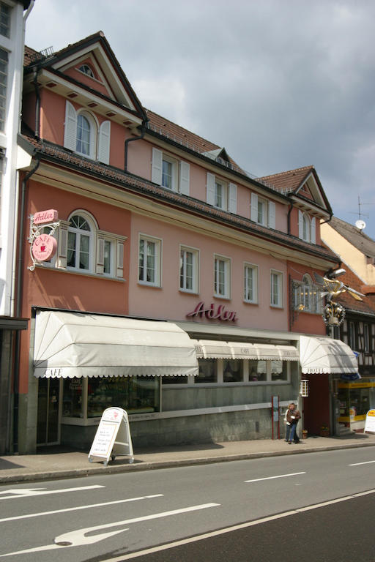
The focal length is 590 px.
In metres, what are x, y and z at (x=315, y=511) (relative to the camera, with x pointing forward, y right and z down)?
(9.00, 1.95, 3.51)

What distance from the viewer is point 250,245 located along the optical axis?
23.9m

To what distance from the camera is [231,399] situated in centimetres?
2189

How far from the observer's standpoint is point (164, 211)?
19.3 meters

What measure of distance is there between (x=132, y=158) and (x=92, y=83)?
8.97ft

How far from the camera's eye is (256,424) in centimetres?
2305

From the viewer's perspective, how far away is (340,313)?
2870 centimetres

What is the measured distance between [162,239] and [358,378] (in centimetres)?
1528

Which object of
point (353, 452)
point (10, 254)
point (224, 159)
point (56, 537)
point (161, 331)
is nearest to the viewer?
point (56, 537)

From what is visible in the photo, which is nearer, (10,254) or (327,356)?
(10,254)

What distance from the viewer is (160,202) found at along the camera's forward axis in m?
18.9

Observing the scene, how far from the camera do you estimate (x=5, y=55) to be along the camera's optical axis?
51.6 feet

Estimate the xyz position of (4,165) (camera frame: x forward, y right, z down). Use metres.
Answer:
(15.06, -4.66, -2.94)

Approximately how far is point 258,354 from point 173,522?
14.6 meters

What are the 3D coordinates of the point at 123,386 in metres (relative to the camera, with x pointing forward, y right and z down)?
(17.61, -1.91, 3.14)

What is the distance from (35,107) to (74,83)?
1.34 meters

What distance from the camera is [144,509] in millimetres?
8781

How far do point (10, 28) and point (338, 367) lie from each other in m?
18.5

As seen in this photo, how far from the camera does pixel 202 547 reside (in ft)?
22.0

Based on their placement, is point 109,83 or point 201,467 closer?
point 201,467

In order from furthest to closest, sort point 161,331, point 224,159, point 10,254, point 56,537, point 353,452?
1. point 224,159
2. point 353,452
3. point 161,331
4. point 10,254
5. point 56,537

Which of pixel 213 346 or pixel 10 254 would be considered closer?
pixel 10 254

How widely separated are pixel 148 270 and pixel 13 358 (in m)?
5.99
